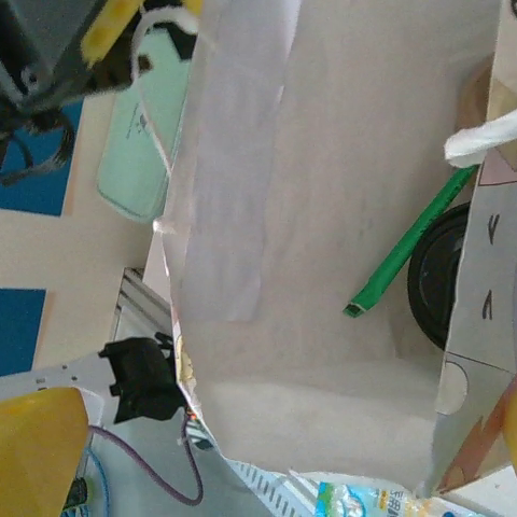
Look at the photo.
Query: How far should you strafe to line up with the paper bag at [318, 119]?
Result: Right by 1.2 cm.
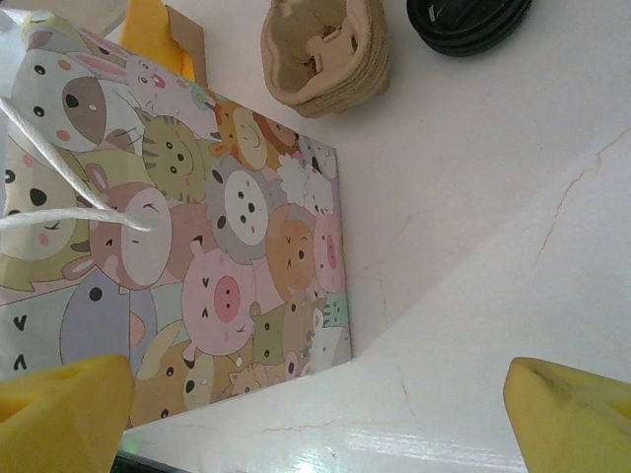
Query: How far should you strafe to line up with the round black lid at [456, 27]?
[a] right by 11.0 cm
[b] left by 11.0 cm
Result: a
